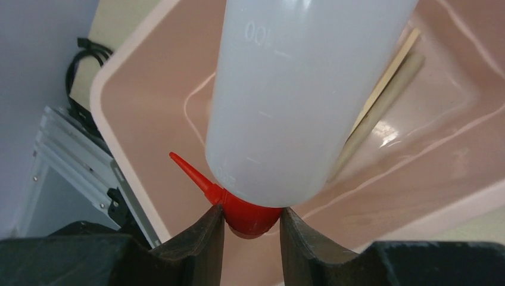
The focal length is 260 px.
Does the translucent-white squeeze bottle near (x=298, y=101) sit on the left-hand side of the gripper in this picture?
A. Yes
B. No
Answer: B. No
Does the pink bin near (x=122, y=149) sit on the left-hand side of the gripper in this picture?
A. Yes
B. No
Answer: A. Yes
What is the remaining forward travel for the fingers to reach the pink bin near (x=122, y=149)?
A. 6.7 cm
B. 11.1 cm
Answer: A. 6.7 cm
